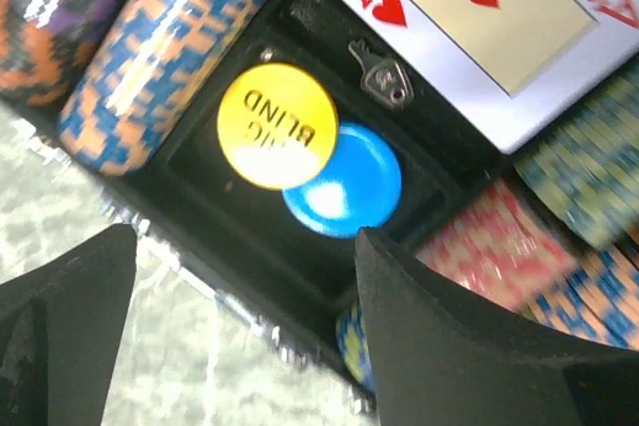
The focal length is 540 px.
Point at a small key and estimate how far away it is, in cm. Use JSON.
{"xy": [385, 80], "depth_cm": 20.5}
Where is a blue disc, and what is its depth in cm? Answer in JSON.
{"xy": [346, 201], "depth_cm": 22.1}
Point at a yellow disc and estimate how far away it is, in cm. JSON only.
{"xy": [277, 113], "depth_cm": 21.1}
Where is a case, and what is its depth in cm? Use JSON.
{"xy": [273, 271], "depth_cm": 22.7}
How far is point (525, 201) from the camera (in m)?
0.18
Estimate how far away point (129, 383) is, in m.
0.31
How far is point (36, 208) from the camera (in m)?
0.28
